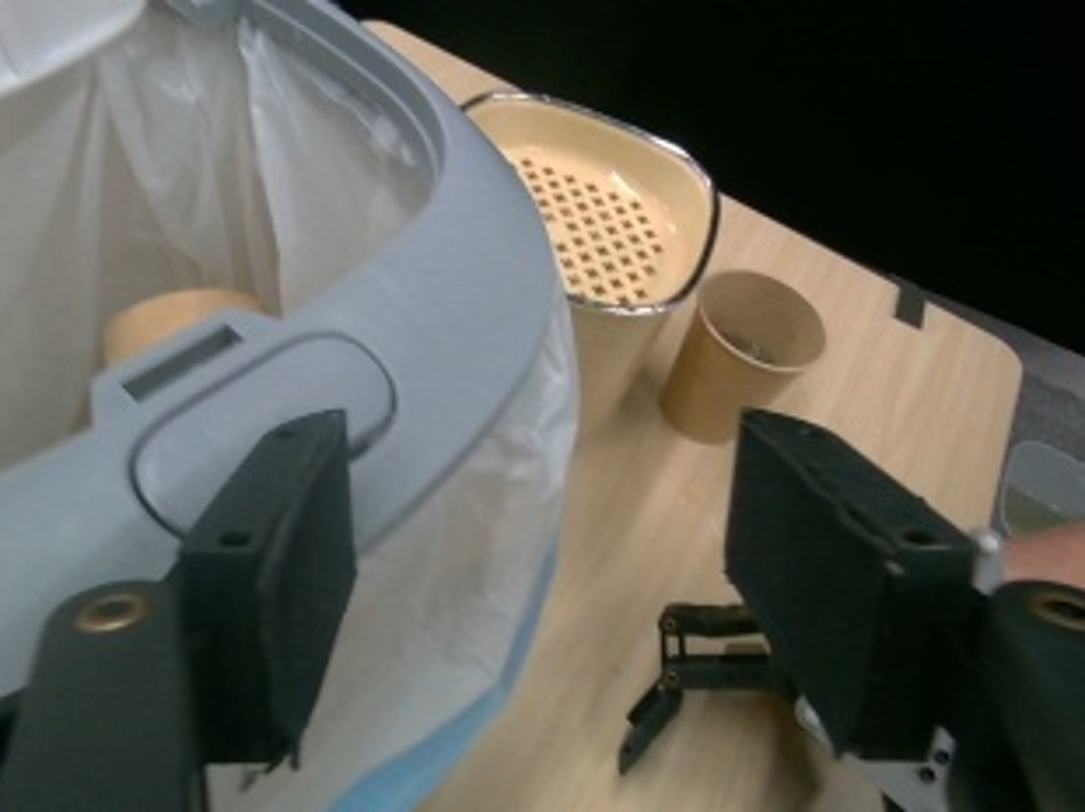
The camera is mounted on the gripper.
> What size is the cup located at <754, 334> along its longest edge?
3.9 inches
> Planning a pinch grasp: is the cup located at <754, 334> narrower than the 5 inches finger gap?
yes
